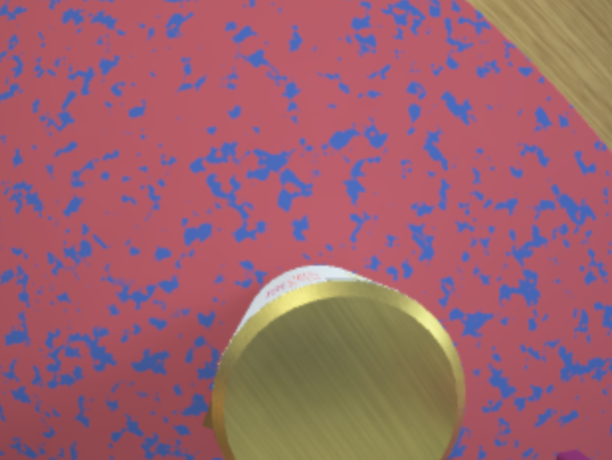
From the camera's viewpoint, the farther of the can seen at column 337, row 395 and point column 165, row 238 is point column 165, row 238.
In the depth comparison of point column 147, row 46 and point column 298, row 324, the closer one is point column 298, row 324.
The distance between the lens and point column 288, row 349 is 13.0 centimetres.
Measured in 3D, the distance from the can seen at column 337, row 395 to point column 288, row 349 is 1.9 centimetres.
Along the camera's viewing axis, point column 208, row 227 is 23.9 centimetres out.
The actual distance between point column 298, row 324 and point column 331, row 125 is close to 13.7 centimetres.
